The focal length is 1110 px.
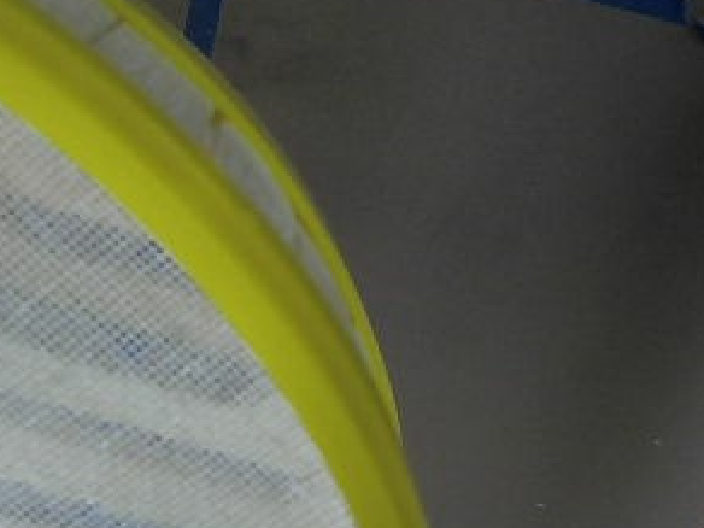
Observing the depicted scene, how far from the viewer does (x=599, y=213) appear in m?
0.388

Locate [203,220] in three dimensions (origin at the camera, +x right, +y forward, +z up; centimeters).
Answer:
(-1.5, 11.6, 0.5)

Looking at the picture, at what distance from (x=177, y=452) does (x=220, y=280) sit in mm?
46

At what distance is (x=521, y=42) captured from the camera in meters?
0.368

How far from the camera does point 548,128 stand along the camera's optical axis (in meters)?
0.378

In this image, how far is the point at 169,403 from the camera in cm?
15.3

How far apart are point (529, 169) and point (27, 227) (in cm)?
26.1

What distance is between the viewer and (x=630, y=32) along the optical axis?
369 mm

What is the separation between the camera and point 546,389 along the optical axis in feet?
1.345

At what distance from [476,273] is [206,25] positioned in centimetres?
12.6

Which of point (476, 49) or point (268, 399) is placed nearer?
point (268, 399)

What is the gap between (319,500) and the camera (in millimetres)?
153

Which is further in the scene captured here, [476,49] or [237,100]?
[476,49]

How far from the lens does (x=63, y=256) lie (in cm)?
14.6

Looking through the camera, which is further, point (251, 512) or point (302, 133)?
point (302, 133)

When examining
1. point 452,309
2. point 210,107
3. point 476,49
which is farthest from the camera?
point 452,309

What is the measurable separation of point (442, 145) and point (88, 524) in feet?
0.789

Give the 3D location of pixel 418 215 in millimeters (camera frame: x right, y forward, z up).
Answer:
(23, 386, 17)

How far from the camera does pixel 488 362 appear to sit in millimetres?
405

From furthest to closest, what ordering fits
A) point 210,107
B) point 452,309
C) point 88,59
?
point 452,309
point 210,107
point 88,59

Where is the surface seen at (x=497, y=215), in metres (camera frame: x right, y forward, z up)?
(0.051, 0.387, 0.017)

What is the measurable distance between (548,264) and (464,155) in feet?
0.165
